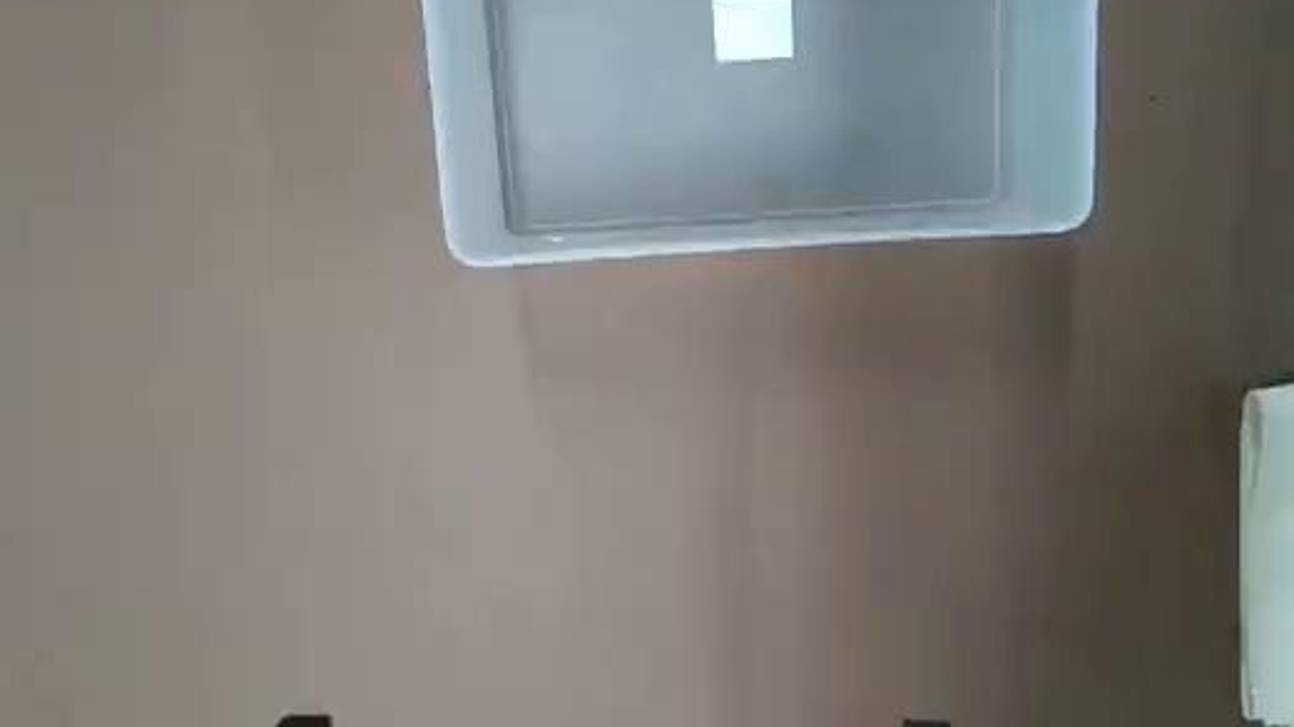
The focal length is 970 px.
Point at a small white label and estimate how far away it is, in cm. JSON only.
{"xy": [752, 21], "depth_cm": 55.4}
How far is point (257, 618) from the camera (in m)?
0.626
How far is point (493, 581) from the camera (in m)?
0.619
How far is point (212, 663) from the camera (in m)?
0.633
